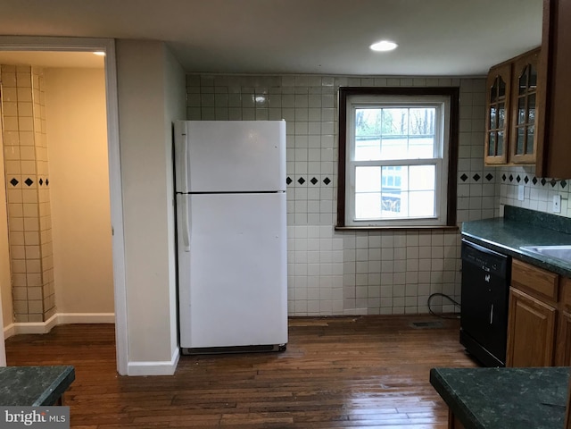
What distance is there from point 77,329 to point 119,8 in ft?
9.07

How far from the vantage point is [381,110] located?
3.92m

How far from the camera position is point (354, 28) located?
246cm

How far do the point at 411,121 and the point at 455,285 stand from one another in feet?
5.11

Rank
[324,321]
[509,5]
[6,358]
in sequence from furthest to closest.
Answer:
[324,321]
[6,358]
[509,5]

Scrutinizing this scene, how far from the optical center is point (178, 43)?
109 inches

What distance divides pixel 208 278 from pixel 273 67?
5.71ft

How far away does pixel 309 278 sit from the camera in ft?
13.0

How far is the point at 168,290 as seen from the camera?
290 centimetres

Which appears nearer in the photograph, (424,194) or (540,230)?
(540,230)

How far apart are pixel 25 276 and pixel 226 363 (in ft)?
6.29

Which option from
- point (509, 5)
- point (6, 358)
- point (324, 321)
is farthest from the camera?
point (324, 321)

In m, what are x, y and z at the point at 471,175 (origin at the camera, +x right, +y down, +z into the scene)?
(1.68, -0.35, 3.97)

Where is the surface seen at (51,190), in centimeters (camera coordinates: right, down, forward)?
(-202, -20, 378)

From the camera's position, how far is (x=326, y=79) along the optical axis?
150 inches

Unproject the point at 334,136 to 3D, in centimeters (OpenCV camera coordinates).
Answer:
(43, -69, 386)

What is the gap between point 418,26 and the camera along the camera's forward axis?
2.44 meters

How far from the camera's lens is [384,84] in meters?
3.84

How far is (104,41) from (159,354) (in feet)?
6.62

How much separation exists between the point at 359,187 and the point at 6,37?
9.26ft

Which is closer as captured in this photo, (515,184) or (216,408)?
(216,408)

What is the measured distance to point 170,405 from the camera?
2562mm

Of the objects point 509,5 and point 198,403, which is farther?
point 198,403
